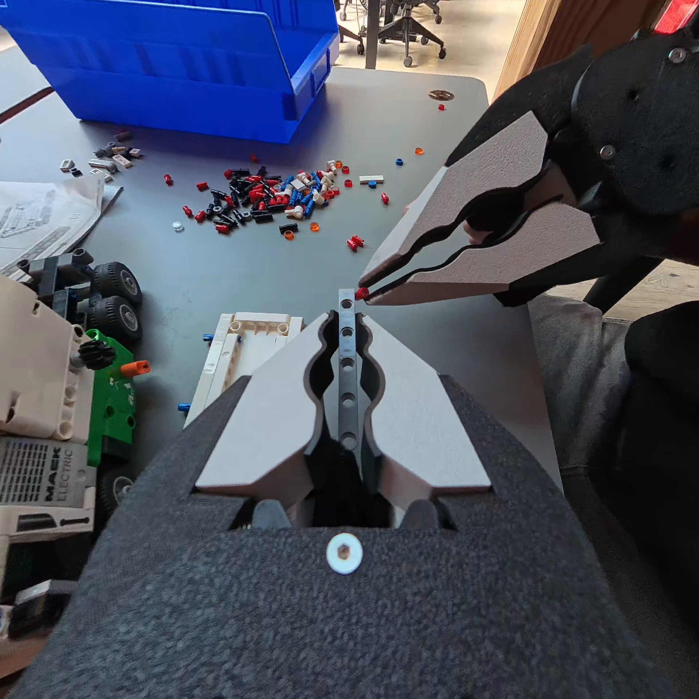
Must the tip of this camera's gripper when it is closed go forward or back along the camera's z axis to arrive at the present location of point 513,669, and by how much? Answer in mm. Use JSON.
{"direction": "back", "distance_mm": 114}

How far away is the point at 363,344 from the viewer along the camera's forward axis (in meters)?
0.126

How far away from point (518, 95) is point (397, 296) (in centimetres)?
9.7

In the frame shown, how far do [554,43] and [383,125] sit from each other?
0.409 metres

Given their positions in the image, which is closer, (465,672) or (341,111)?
(465,672)

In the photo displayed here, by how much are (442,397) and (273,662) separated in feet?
0.222

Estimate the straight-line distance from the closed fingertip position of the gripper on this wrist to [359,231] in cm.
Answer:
13.9

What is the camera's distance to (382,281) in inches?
9.01

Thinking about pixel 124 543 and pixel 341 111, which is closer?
pixel 124 543

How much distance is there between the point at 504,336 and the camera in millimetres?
205

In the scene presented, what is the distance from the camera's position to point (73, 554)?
0.338ft

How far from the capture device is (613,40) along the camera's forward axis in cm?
47.8

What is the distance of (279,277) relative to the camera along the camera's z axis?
0.754 feet

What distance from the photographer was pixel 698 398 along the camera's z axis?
22.4cm

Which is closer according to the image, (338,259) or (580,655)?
(580,655)

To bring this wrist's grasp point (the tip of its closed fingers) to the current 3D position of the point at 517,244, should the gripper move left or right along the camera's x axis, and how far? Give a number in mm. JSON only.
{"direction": "right", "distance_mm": 73}

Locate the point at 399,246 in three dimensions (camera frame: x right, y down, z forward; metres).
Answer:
(0.023, -0.047, 0.134)

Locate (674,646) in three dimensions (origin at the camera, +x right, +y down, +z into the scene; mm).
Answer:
(220, 201, 199)

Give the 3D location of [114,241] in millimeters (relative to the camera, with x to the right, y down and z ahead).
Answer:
(-198, -91, 247)

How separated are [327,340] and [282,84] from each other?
30.0 cm

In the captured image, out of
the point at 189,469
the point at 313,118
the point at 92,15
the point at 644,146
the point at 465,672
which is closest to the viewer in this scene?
the point at 465,672

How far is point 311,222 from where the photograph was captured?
0.853ft

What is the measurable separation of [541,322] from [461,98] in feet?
1.054

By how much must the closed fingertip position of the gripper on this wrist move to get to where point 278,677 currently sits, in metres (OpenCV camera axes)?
(-0.009, 0.057, -0.115)

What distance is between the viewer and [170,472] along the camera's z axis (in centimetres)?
6.7

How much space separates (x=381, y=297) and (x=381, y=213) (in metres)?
0.166

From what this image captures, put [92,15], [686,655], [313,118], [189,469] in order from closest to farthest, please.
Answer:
[189,469], [686,655], [92,15], [313,118]
